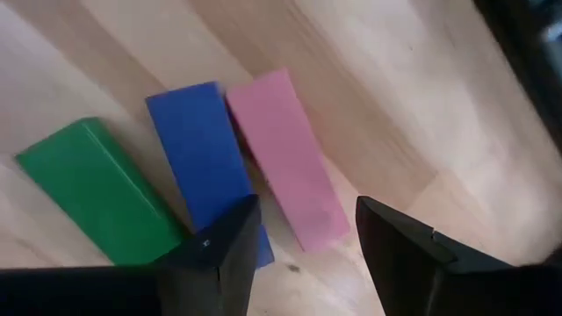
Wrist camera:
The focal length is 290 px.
Does the pink block seen at (264, 102) stretch wider than 1 centimetre?
yes
How much distance lies between the pink block seen at (264, 102) and the blue block seen at (188, 109), point to point? In cm, please. Don't use digits.
three centimetres
Estimate the distance between the camera and the blue block seen at (188, 109). In cm, please. Don't use digits.
ten centimetres
What is the real-world size of the pink block seen at (264, 102) at its longest? In cm, please. Don't use digits.
seven centimetres
